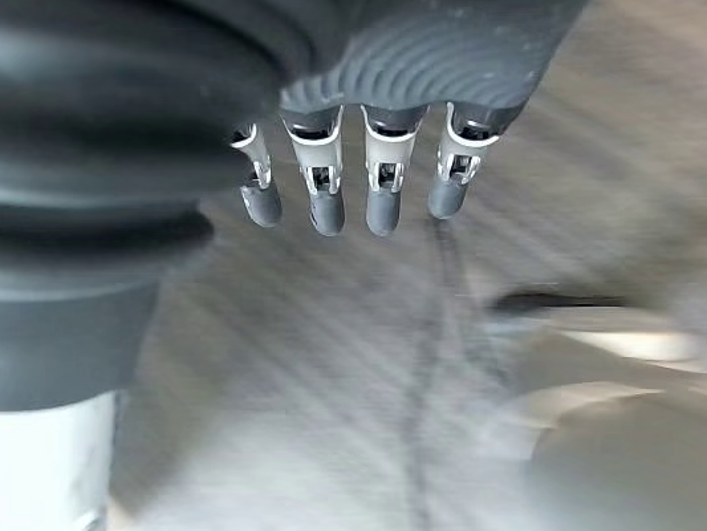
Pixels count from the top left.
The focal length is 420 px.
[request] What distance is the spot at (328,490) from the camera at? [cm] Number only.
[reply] 79.7
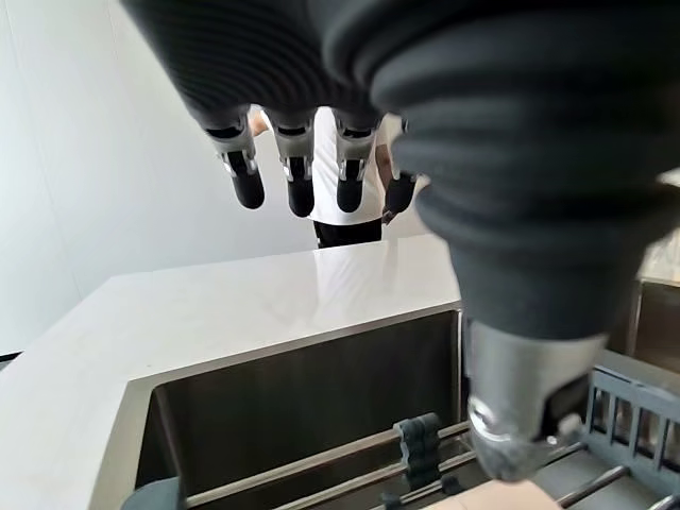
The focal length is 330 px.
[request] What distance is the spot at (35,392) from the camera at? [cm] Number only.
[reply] 30.6
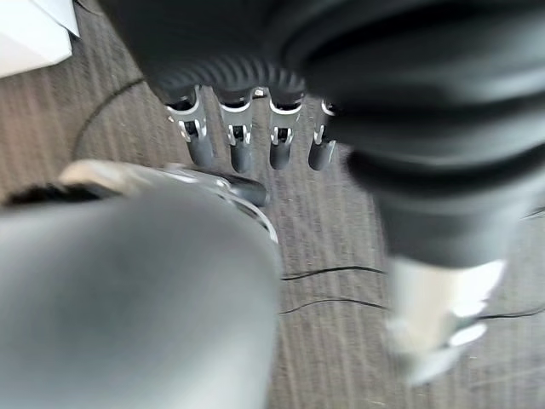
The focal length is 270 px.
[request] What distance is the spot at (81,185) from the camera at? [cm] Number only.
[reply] 16.3
